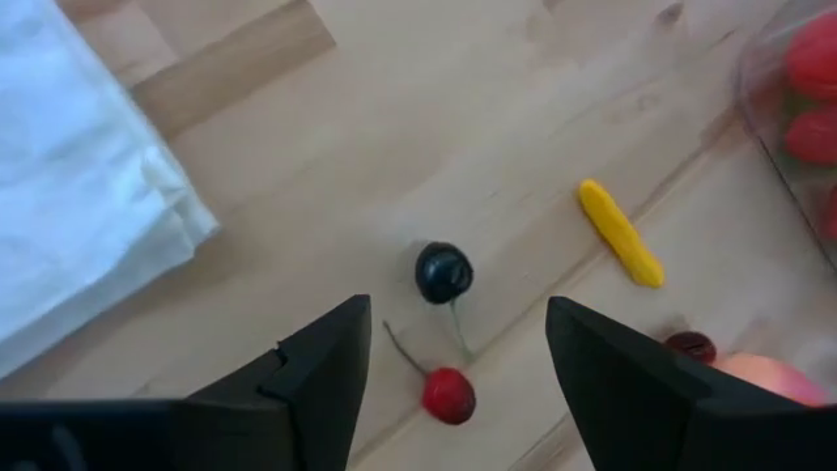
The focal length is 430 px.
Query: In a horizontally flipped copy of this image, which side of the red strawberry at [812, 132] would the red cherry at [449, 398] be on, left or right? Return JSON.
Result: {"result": "right"}
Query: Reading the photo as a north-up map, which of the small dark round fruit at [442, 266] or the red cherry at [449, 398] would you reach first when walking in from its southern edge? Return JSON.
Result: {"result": "the red cherry"}
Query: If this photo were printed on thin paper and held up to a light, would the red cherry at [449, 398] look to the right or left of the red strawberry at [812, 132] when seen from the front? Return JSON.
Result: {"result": "left"}
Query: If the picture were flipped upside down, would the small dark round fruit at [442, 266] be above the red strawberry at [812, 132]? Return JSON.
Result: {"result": "yes"}
